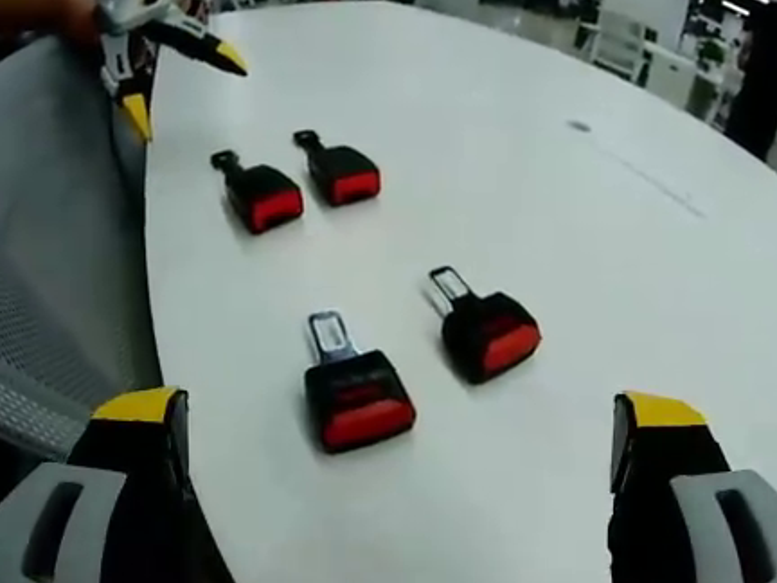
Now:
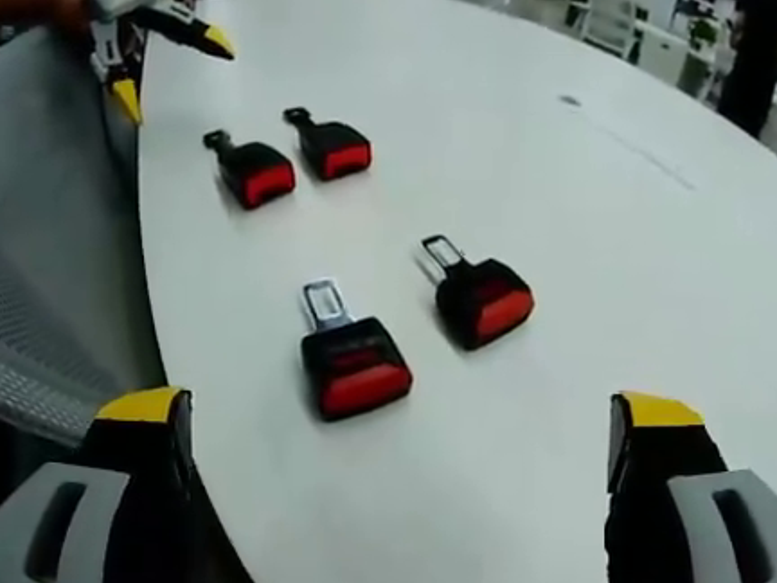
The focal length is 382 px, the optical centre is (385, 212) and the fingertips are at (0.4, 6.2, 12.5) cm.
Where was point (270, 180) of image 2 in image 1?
[278, 206]
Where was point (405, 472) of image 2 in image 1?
[407, 506]
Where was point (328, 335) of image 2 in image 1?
[332, 368]
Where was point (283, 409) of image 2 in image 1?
[285, 439]
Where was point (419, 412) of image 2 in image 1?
[424, 445]
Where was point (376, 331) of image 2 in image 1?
[381, 365]
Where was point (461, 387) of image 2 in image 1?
[466, 420]
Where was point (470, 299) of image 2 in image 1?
[477, 333]
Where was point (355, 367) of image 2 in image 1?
[358, 402]
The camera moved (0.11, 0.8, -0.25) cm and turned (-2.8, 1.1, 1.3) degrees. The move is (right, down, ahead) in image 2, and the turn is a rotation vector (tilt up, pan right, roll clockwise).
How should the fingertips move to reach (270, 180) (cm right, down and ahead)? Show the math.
Same point in image 1: (278, 206)
Lens distortion: small
Corrected for the turn = (278, 206) rotated by (2.8, -1.1, -1.3) degrees = (270, 190)
Disparity in y = 190 - 180 = 10 px
Pixels from centre = 190 - 212 = -22 px
Depth = (focal length · move down - pixels from centre · move ahead) / disparity = (382 · 0.8 - (-22) · (-0.25)) / 10 = (305.6 - 5.5) / 10 = 300.1 / 10 = 30.0 cm
Right of the camera ≈ -9.4 cm
Down from the camera ≈ -2.5 cm
Offset = (right, down, depth) - fingertips = (-9.4, -2.5, 30.0) - (0.4, 6.2, 12.5) = (-9.8, -8.7, 17.5) cm
If I closed now, would that point be between the fingertips? no
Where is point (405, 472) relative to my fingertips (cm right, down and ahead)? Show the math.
Same point in image 1: (407, 506)
Lens distortion: too large to triangulate
Estimated depth ≈ 16.3 cm
Right of the camera ≈ 1.0 cm
Down from the camera ≈ 13.3 cm
Offset = (right, down, depth) - fingertips = (1.0, 13.3, 16.3) - (0.4, 6.2, 12.5) = (0.6, 7.1, 3.8) cm
If I closed now, would that point be between the fingertips? no
